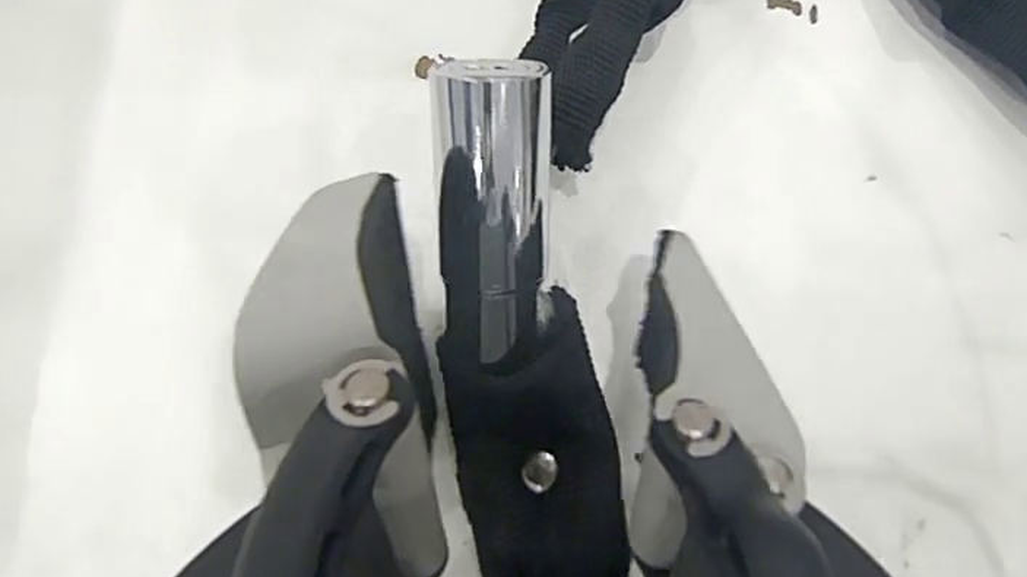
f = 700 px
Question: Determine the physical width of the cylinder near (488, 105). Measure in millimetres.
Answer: Looks like 17mm.

